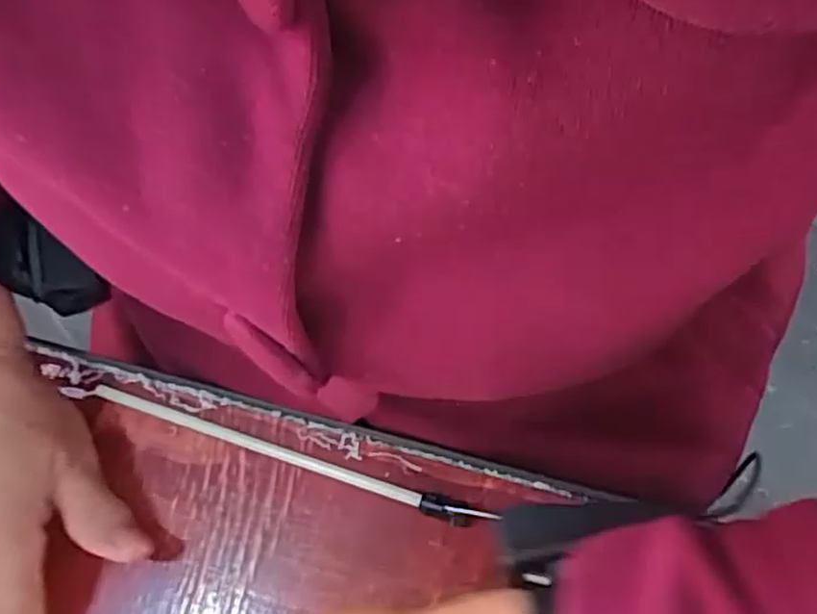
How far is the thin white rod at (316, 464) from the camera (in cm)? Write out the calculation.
Opposite edges: (93, 391), (477, 518)
Physical span ≈ 19.6 cm
Span in the image = √((477 − 93)² + (518 − 391)²) = 404 px
Focal length ≈ 690 px
Distance from the camera = focal length × physical span ÷ span in the image = 690 × 19.6 ÷ 404 = 33.5 cm
